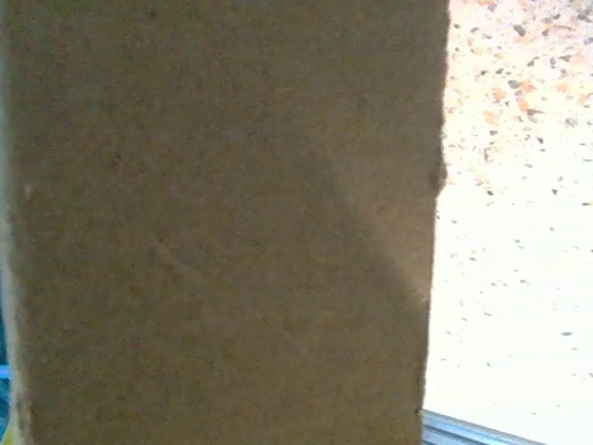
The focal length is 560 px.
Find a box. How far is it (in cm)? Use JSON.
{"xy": [217, 270], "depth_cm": 5.3}
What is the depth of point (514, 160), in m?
0.167
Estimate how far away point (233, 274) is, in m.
0.053
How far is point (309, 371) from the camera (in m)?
0.057
